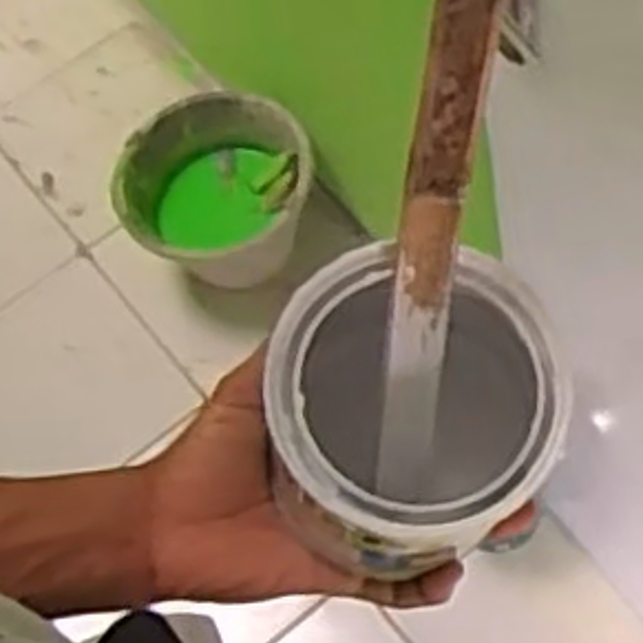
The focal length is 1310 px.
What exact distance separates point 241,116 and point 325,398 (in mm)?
1278

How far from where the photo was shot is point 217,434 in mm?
553

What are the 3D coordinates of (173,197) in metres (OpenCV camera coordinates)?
(-0.202, -0.172, 1.834)

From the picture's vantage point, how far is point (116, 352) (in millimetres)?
1875

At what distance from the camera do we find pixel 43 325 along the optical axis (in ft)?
6.27

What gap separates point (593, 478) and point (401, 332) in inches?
42.06

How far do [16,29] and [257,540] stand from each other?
1830 millimetres

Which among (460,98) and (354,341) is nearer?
(460,98)

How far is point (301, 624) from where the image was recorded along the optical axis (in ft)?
5.04

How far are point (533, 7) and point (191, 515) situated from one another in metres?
0.41

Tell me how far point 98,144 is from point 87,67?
148 mm

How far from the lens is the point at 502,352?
0.53 metres

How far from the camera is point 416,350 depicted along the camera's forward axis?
0.48 metres

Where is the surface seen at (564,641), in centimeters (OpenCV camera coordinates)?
(27.6, 36.2, 148.3)

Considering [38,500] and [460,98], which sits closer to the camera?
[460,98]

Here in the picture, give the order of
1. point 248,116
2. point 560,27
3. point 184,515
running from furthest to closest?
1. point 248,116
2. point 560,27
3. point 184,515

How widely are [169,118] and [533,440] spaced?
1.43 meters

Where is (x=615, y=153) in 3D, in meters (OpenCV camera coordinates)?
(0.188, -0.107, 0.821)

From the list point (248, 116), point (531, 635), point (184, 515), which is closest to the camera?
point (184, 515)

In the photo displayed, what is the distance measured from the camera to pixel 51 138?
2.06 meters

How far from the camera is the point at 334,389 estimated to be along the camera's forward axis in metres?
0.57

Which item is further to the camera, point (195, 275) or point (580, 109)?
point (195, 275)

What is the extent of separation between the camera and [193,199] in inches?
72.17
